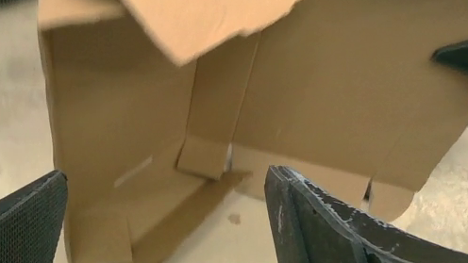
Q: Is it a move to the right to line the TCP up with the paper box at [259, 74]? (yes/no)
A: Yes
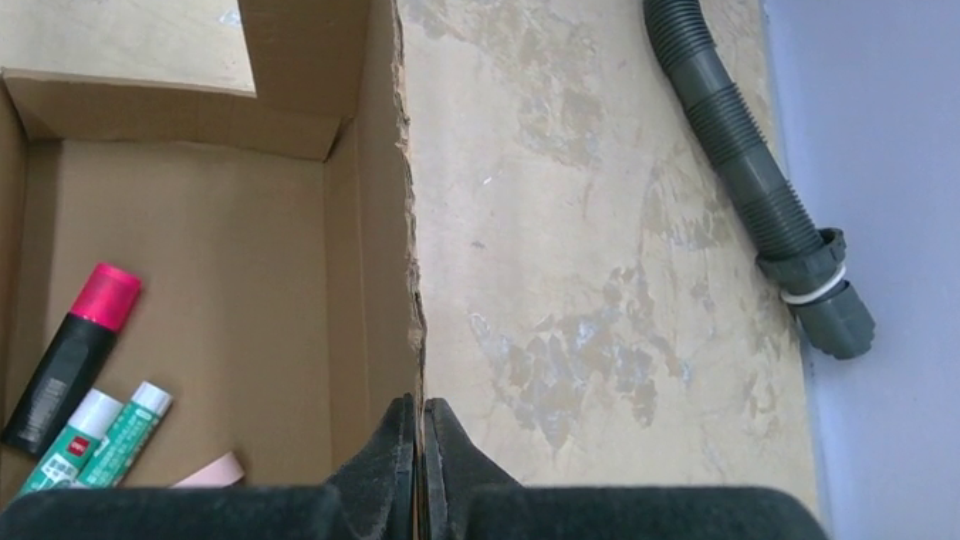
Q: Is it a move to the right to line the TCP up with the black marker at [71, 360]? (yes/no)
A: No
